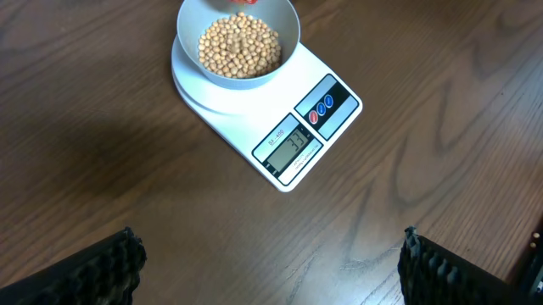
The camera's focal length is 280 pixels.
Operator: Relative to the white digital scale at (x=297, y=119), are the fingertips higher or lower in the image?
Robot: lower
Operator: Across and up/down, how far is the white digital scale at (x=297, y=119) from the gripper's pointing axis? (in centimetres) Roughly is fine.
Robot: right 3 centimeters, then down 3 centimeters
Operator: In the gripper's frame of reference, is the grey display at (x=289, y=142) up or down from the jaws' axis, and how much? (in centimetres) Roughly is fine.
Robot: down 6 centimeters
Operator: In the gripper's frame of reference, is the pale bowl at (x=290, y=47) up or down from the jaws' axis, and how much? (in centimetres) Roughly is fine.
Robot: up 4 centimeters
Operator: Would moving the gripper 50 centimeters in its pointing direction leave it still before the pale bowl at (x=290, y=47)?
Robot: no
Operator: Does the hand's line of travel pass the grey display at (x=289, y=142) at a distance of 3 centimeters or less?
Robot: no
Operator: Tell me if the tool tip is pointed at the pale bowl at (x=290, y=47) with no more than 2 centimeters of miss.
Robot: no
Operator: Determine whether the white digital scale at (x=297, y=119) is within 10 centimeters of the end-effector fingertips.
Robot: no
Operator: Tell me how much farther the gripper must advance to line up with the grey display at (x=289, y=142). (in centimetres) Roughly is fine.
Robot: about 22 centimeters
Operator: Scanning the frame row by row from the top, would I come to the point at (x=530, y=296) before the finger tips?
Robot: no
